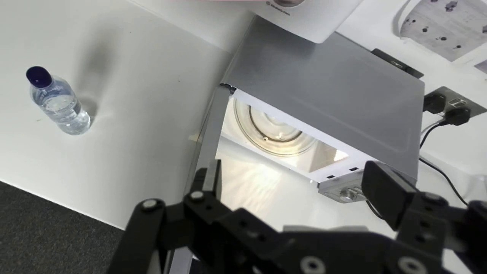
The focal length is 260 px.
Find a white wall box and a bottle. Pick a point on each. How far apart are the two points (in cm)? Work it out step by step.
White wall box: at (319, 19), depth ≈ 48.7 cm
Bottle: at (62, 104), depth ≈ 48.7 cm
Gap in the image plane ≈ 50.5 cm
Depth gap = 48.7 − 48.7 = 0.0 cm
Total distance = √(gap in the image plane² + depth gap²) = √(50.5² + 0.0²) = 50.5 cm
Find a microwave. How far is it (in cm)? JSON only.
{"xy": [327, 95], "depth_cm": 54.3}
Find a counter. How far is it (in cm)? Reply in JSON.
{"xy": [144, 152], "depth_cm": 64.1}
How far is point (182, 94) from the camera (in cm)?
71.9
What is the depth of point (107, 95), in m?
0.659
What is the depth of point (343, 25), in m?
0.615
